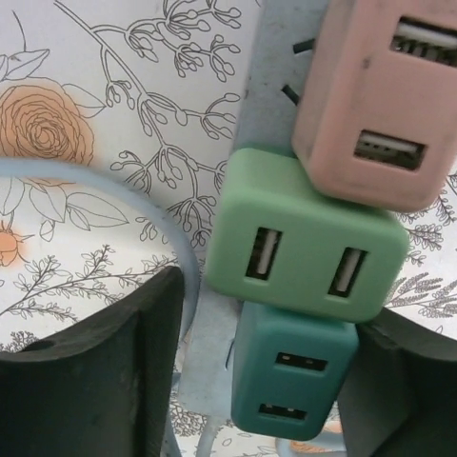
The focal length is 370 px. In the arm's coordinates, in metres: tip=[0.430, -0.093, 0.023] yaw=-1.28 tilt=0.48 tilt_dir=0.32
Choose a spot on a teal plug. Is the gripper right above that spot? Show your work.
Teal plug: at (290, 376)
Spot straight below the gripper: (250, 276)
Error right in the image ≈ 0.012 m
Error up in the image ≈ 0.005 m, ignoring height (the point only appears below the landing spot because of the viewpoint)
Image right, in the arm's axes = (cos(yaw), sin(yaw)) = (cos(-1.28), sin(-1.28)) = (0.287, -0.958)
Image up, in the arm's axes = (-sin(yaw), cos(yaw)) = (0.958, 0.287)
Move = error right × image right + error up × image up = 0.012 × (0.287, -0.958) + 0.005 × (0.958, 0.287) = (0.008, -0.010) m
New position = tip + move = (0.430, -0.093) + (0.008, -0.010) = (0.438, -0.103) m
Length of the move = √(0.008² + (-0.010)²) = 0.013 m
Lined up (within 0.02 m)? 0.013 < 0.02, so yes
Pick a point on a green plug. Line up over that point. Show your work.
Green plug: at (303, 238)
Spot straight below the gripper: (250, 276)
Error right in the image ≈ 0.013 m
Error up in the image ≈ 0.043 m
Image right, in the arm's axes = (cos(yaw), sin(yaw)) = (cos(-1.28), sin(-1.28)) = (0.287, -0.958)
Image up, in the arm's axes = (-sin(yaw), cos(yaw)) = (0.958, 0.287)
Move = error right × image right + error up × image up = 0.013 × (0.287, -0.958) + 0.043 × (0.958, 0.287) = (0.045, 0.000) m
New position = tip + move = (0.430, -0.093) + (0.045, 0.000) = (0.475, -0.093) m
Length of the move = √(0.045² + 0.000²) = 0.045 m
Lined up before the move (within 0.02 m)? 0.045 ≥ 0.02, so no
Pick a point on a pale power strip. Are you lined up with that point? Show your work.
Pale power strip: at (265, 76)
Spot straight below the gripper: (250, 276)
Error right in the image ≈ 0.005 m
Error up in the image ≈ 0.074 m
Image right, in the arm's axes = (cos(yaw), sin(yaw)) = (cos(-1.28), sin(-1.28)) = (0.287, -0.958)
Image up, in the arm's axes = (-sin(yaw), cos(yaw)) = (0.958, 0.287)
Move = error right × image right + error up × image up = 0.005 × (0.287, -0.958) + 0.074 × (0.958, 0.287) = (0.072, 0.016) m
New position = tip + move = (0.430, -0.093) + (0.072, 0.016) = (0.502, -0.077) m
Length of the move = √(0.072² + 0.016²) = 0.074 m
Lined up (within 0.02 m)? 0.074 ≥ 0.02, so no
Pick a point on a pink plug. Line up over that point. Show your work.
Pink plug: at (395, 94)
Spot straight below the gripper: (250, 276)
Error right in the image ≈ 0.029 m
Error up in the image ≈ 0.071 m
Image right, in the arm's axes = (cos(yaw), sin(yaw)) = (cos(-1.28), sin(-1.28)) = (0.287, -0.958)
Image up, in the arm's axes = (-sin(yaw), cos(yaw)) = (0.958, 0.287)
Move = error right × image right + error up × image up = 0.029 × (0.287, -0.958) + 0.071 × (0.958, 0.287) = (0.076, -0.007) m
New position = tip + move = (0.430, -0.093) + (0.076, -0.007) = (0.506, -0.100) m
Length of the move = √(0.076² + (-0.007)²) = 0.076 m
Lined up before the move (within 0.02 m)? 0.076 ≥ 0.02, so no
